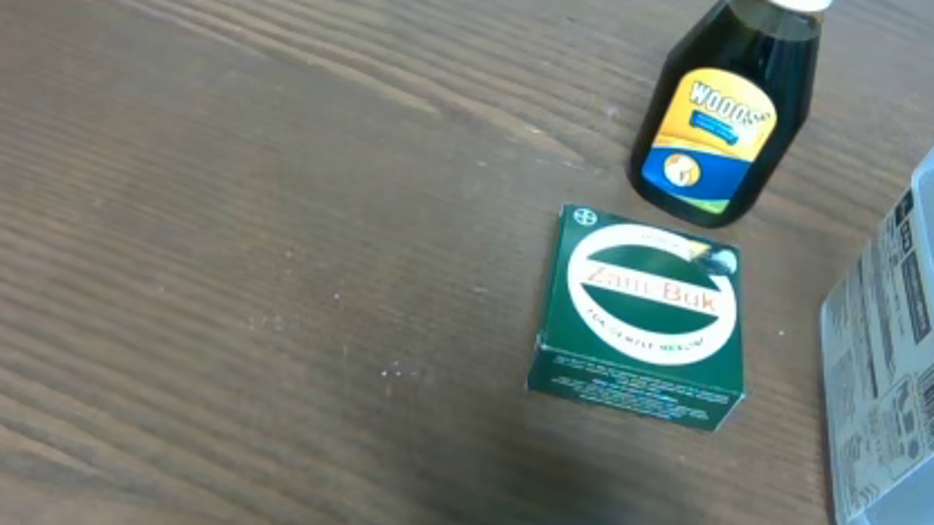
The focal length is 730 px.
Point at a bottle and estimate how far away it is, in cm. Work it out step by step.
Position in the image: (726, 117)
Opposite edges: (675, 49), (809, 101)
Apparent size = sqrt((809 - 675)^2 + (101 - 49)^2) = 144 px
True size: about 4.9 cm
Distance = focal length * true size / apparent size = 730 * 4.9 / 144 = 24.8 cm
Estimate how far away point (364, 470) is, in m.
0.211
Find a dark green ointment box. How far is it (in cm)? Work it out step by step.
Position in the image: (641, 335)
Opposite edges: (546, 295), (740, 341)
Apparent size = sqrt((740 - 546)^2 + (341 - 295)^2) = 199 px
True size: about 6.3 cm
Distance = focal length * true size / apparent size = 730 * 6.3 / 199 = 23.1 cm
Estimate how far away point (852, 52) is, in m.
0.386
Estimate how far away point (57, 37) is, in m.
0.282
